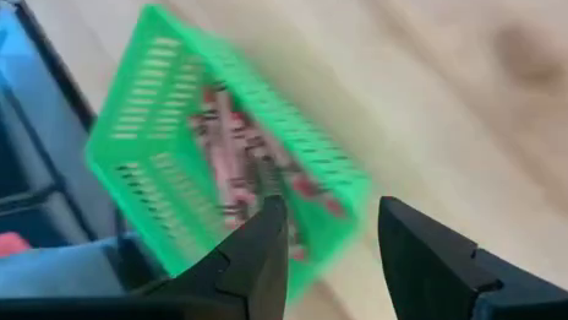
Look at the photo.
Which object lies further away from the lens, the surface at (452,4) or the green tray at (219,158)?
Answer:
The green tray at (219,158) sits farther back.
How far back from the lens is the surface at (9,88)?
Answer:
The surface at (9,88) sits about 1.895 meters away.
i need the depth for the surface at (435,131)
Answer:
About 0.187 meters from the camera.
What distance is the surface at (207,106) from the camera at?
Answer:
I'd say 0.259 meters.
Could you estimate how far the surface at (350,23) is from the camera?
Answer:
0.201 meters, roughly.
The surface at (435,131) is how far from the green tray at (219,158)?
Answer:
The distance is about 0.134 meters.
